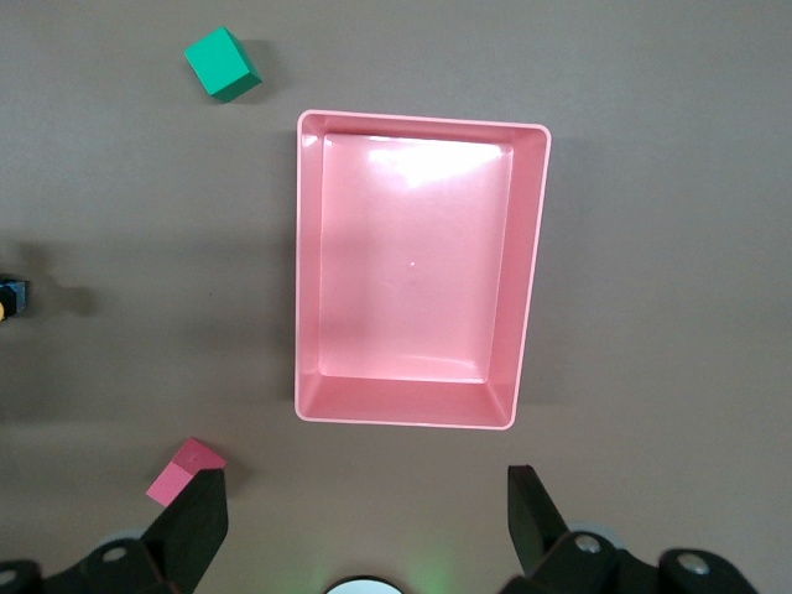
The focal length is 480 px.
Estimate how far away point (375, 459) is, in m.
0.65
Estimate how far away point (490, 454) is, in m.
0.65
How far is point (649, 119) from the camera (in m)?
0.54
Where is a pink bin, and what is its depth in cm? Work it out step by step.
Location: (525, 284)
Opposite edges: (296, 264), (532, 280)
Span in pixels = √((532 - 296)² + (280 - 264)²) = 237 px
Actual span ≈ 24.4 cm
Depth = focal length × actual span / span in pixels = 480 × 24.4 / 237 = 49.4 cm
